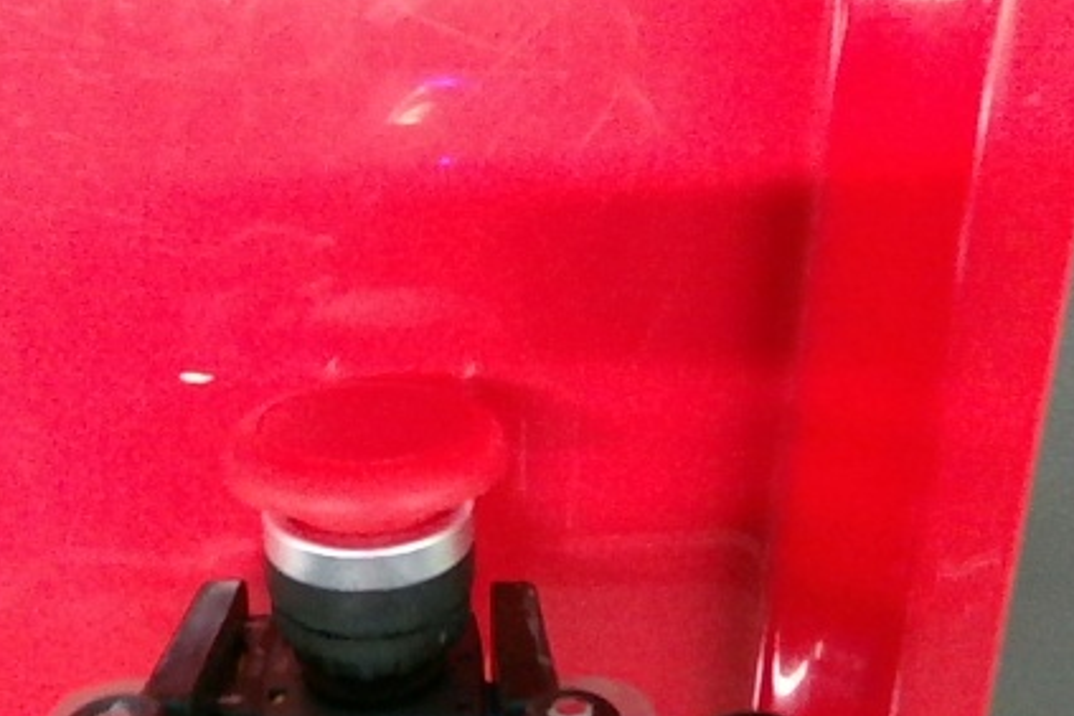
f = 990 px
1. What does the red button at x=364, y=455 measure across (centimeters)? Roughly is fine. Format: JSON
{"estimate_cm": 4}
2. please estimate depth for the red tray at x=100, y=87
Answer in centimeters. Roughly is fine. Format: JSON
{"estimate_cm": 15}
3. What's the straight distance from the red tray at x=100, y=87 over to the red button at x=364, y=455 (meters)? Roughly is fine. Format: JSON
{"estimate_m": 0.07}
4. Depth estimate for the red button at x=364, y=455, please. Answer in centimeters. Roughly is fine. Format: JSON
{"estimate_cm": 13}
